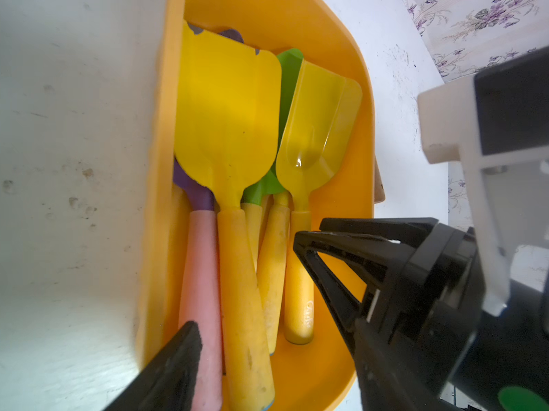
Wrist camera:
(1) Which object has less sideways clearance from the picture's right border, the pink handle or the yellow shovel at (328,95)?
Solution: The yellow shovel.
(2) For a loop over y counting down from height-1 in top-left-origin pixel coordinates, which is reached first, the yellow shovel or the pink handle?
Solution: The pink handle.
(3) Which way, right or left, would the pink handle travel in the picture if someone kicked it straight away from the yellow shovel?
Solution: Left.
